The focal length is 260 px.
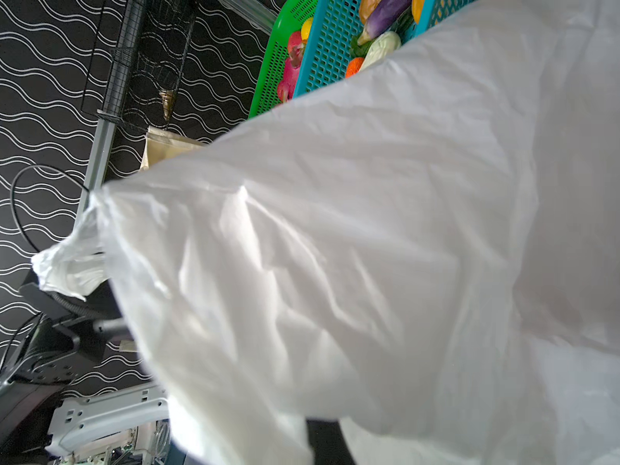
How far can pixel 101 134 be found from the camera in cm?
53.9

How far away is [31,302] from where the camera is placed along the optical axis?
0.798ft

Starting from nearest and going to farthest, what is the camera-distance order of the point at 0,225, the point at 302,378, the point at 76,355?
the point at 302,378
the point at 76,355
the point at 0,225

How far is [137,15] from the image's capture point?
1.741ft

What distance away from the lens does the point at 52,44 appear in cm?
48.9

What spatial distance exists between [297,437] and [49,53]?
76.3cm

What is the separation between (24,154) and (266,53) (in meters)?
0.566

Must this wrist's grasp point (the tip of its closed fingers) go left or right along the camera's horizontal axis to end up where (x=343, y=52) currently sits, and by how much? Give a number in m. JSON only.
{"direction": "right", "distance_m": 0.062}

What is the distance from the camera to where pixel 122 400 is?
1.407 ft

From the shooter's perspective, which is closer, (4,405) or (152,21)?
(4,405)

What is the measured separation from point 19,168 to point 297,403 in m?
0.736

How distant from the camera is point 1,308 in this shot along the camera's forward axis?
0.531m

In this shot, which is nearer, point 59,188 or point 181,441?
point 181,441

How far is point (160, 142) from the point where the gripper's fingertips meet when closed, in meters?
0.472

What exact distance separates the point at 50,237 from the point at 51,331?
0.400 m

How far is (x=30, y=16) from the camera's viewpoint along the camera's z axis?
0.467m

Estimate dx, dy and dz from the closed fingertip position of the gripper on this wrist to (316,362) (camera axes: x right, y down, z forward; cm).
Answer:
(0.5, 0.1, 1.0)

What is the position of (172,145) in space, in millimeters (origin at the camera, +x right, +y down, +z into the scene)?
(-243, -144, 450)

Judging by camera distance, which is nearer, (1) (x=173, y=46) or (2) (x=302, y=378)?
(2) (x=302, y=378)

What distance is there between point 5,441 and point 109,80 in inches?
23.16

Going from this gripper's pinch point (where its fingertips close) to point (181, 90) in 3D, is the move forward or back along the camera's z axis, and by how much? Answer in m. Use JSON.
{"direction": "forward", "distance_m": 0.524}

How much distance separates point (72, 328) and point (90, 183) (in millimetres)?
401

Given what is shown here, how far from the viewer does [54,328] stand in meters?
0.275

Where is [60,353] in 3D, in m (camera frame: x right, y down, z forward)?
(-0.267, 0.121, 0.275)

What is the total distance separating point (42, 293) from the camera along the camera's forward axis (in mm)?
235

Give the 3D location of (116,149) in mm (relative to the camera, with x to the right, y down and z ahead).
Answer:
(-439, -176, 575)

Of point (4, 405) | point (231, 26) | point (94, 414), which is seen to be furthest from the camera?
point (231, 26)
